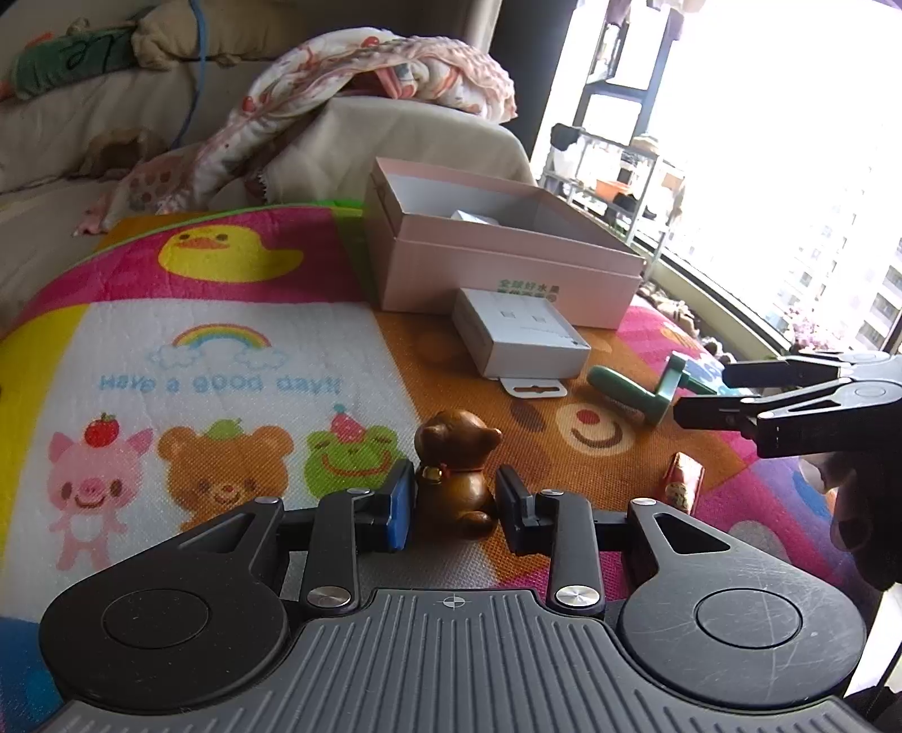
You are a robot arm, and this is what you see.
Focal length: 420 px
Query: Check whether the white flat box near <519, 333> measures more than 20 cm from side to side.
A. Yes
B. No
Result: B
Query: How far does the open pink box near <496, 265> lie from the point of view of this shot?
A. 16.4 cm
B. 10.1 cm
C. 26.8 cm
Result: C
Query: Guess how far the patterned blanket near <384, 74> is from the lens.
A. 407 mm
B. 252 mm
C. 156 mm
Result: A
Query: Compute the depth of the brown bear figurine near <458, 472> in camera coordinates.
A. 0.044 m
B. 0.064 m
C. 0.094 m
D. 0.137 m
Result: D
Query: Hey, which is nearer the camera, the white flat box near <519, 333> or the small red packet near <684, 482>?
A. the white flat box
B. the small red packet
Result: B
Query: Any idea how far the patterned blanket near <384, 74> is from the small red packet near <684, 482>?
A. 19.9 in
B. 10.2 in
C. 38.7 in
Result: A
